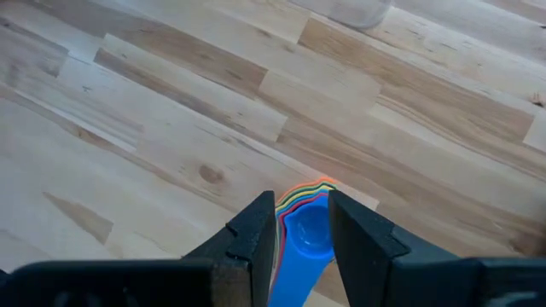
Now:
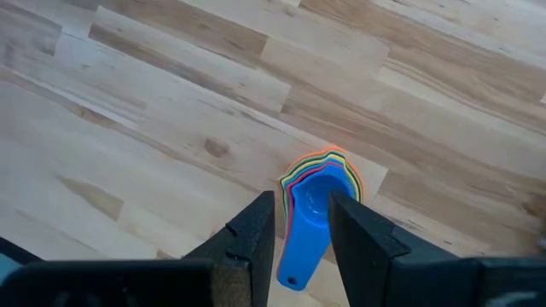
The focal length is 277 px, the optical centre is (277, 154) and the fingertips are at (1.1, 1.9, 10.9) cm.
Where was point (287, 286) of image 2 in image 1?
out of view
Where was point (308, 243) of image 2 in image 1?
[299, 274]
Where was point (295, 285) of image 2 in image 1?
out of view
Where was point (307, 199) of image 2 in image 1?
[299, 229]
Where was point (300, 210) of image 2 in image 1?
[292, 240]
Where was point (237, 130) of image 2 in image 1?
[233, 157]
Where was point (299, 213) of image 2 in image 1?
[291, 244]
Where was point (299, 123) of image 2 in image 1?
[293, 153]
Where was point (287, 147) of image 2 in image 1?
[281, 176]
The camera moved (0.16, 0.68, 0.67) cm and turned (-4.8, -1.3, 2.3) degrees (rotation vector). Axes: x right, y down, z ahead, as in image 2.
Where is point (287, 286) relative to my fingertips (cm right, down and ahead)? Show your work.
Same point in image 1: out of view, so can't triangulate
Depth ≈ 28.6 cm
Right of the camera = (x - centre x) * depth / focal length = (287 - 277) * 28.6 / 277 = 1.0 cm
Down from the camera = (y - centre y) * depth / focal length = (286 - 154) * 28.6 / 277 = 13.6 cm
Offset = (right, down, depth) - fingertips = (1.0, 13.6, 28.6) - (1.1, 1.9, 10.9) = (-0.1, 11.7, 17.7) cm
Between the fingers? no
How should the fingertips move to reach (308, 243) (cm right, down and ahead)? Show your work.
Same point in image 1: (299, 274)
Lens distortion: small
With the camera's turn undone = (299, 274) rotated by (4.8, 1.3, -2.3) degrees = (309, 247)
Disparity in y = 247 - 243 = 4 px, too small to triangulate
Depth ≈ 26.8 cm
Right of the camera = (x - centre x) * depth / focal length = (308 - 277) * 26.8 / 277 = 3.0 cm
Down from the camera = (y - centre y) * depth / focal length = (243 - 154) * 26.8 / 277 = 8.6 cm
Offset = (right, down, depth) - fingertips = (3.0, 8.6, 26.8) - (1.1, 1.9, 10.9) = (1.9, 6.7, 15.9) cm
Between the fingers? no
